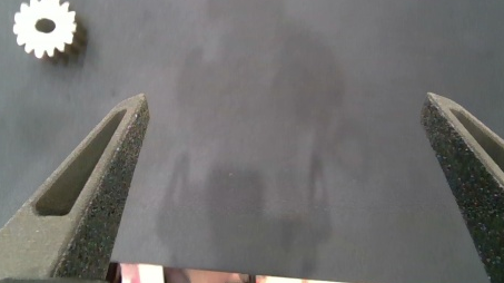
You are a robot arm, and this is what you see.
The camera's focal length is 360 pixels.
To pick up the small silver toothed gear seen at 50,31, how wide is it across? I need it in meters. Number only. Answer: 0.041
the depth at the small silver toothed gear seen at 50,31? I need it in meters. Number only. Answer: 0.263
